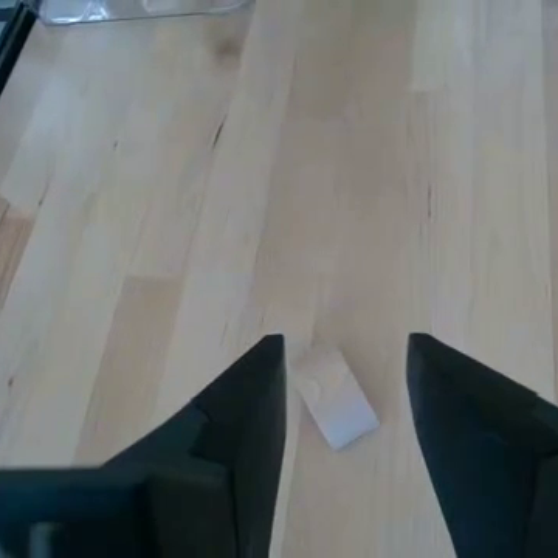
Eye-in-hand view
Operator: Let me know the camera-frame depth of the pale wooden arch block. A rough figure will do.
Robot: 11 inches
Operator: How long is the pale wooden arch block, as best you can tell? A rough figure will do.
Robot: 2 inches
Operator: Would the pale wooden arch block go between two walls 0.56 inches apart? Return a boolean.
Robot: false
